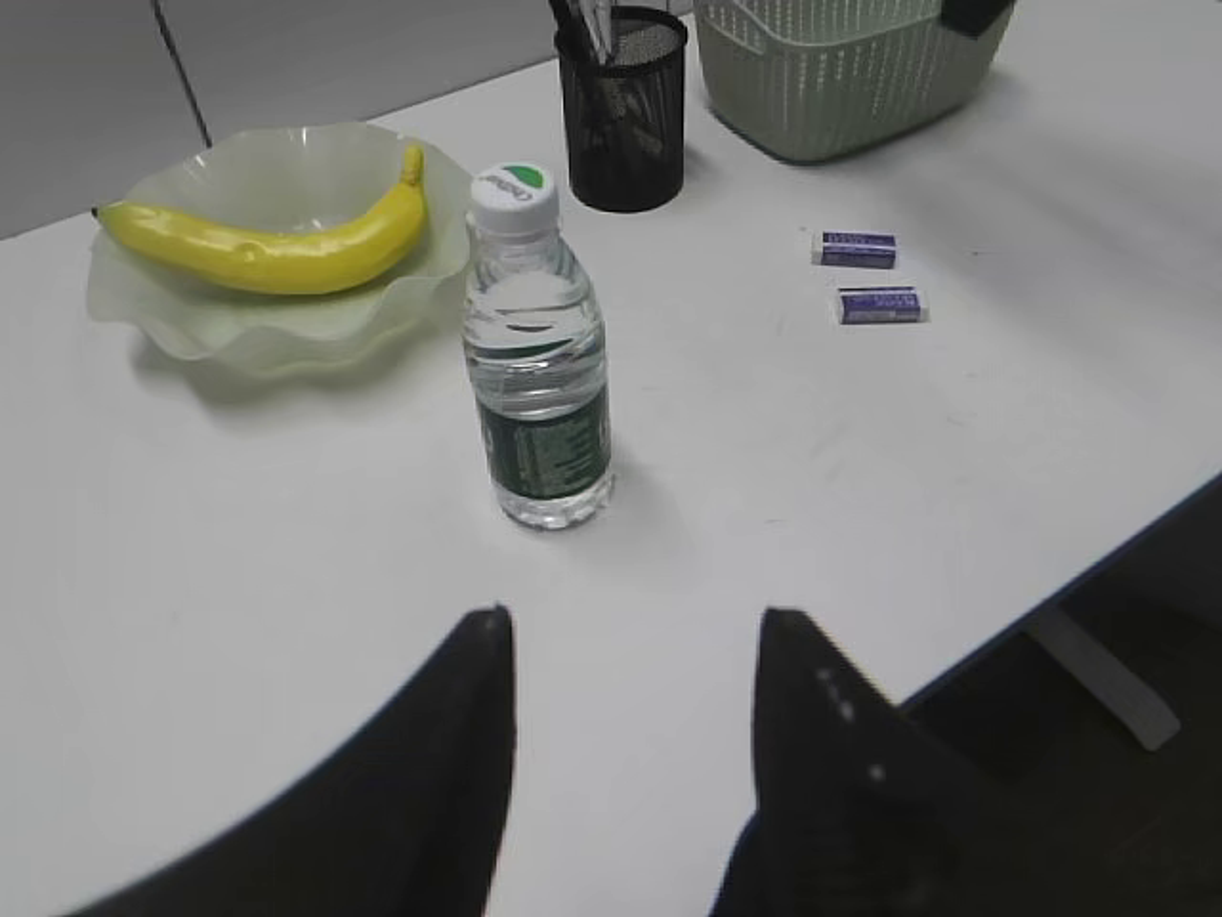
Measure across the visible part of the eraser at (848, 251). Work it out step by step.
Actual size ≈ 4.7 cm
Opposite edges: (814, 251), (896, 251)
Apparent size = 896 - 814 = 82 px
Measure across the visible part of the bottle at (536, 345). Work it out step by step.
Actual size ≈ 5.5 cm
Opposite edges: (464, 350), (604, 342)
Apparent size = √((604 - 464)² + (350 - 342)²) = 140 px
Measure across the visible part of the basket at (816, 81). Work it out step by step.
Actual size ≈ 18.7 cm
Opposite edges: (705, 81), (980, 81)
Apparent size = 980 - 705 = 275 px
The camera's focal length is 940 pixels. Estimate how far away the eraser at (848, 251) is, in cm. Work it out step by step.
Depth = focal length × actual size / apparent size = 940 × 4.7 / 82 = 53.9 cm
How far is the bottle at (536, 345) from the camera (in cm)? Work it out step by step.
Depth = focal length × actual size / apparent size = 940 × 5.5 / 140 = 36.9 cm
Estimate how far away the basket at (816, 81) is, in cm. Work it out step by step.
Depth = focal length × actual size / apparent size = 940 × 18.7 / 275 = 63.9 cm
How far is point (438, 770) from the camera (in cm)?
8.1
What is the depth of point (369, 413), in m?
0.49
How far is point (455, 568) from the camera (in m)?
0.42
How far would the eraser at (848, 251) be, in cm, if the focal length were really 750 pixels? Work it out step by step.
Depth = focal length × actual size / apparent size = 750 × 4.7 / 82 = 43.0 cm
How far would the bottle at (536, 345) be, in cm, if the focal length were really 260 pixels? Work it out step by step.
Depth = focal length × actual size / apparent size = 260 × 5.5 / 140 = 10.2 cm
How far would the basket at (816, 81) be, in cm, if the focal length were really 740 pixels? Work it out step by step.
Depth = focal length × actual size / apparent size = 740 × 18.7 / 275 = 50.3 cm
